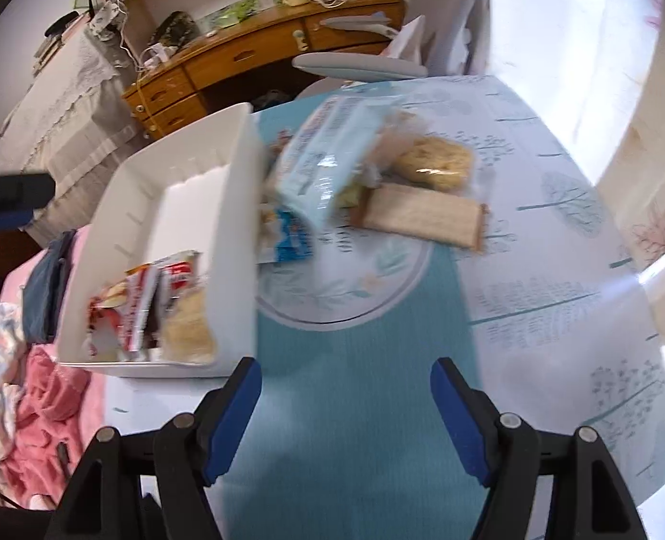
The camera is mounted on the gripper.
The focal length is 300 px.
The range from the camera to pixel (x=185, y=382) is 0.26 meters.
The segment joining pixel (x=514, y=163) and pixel (x=367, y=326) has a length of 0.27 meters.
For pixel (x=173, y=128) versus pixel (x=189, y=436), closer to the camera is pixel (x=189, y=436).
Along the camera's viewing axis, pixel (x=514, y=163) is 0.29 meters out.
